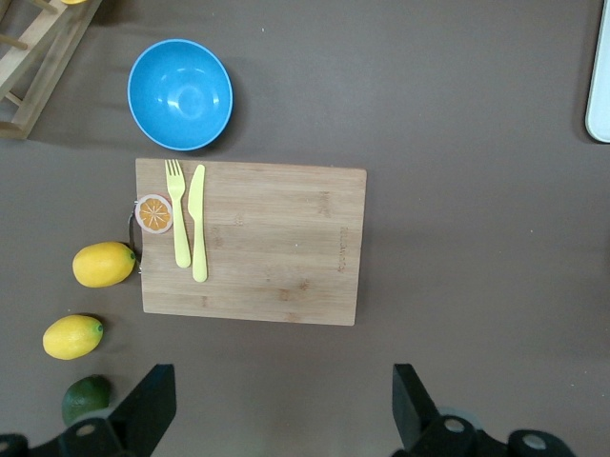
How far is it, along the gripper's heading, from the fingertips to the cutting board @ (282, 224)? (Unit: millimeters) 384 millimeters forward.
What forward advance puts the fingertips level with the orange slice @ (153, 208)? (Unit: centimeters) Close to 38.3 centimeters.
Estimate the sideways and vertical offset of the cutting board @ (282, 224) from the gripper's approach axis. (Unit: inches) Aligning the claw with the cutting board @ (282, 224) in the end effector's frame takes 1.1 inches to the left and 1.6 inches up.
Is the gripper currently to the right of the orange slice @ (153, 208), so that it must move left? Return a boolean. True
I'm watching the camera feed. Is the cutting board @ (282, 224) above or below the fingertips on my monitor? The cutting board @ (282, 224) appears above the fingertips in the image.
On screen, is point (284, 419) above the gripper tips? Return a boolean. False.
